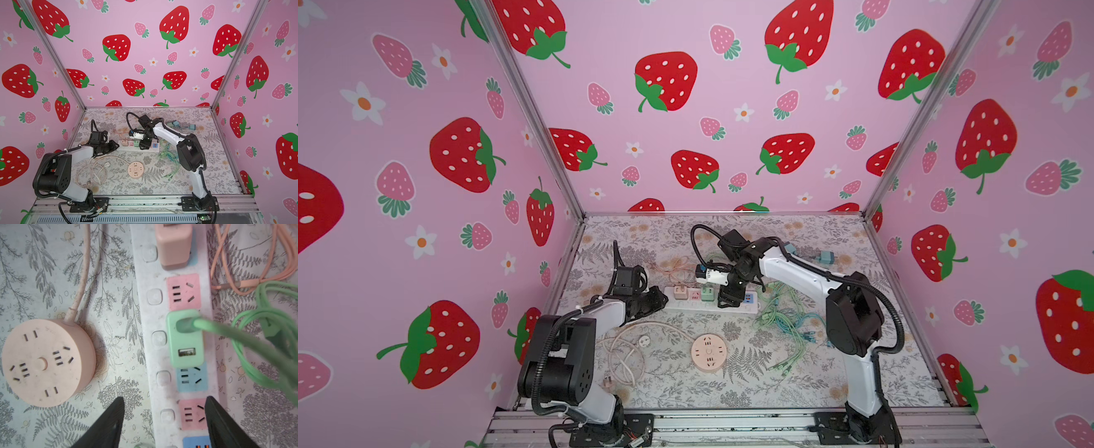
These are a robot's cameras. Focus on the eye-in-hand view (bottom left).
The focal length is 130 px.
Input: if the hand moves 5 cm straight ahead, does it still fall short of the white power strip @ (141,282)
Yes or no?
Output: yes
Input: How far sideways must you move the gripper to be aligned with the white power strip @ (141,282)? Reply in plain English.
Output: Seen from the wrist camera, the white power strip @ (141,282) is offset from the fingertips by 0.9 in left.
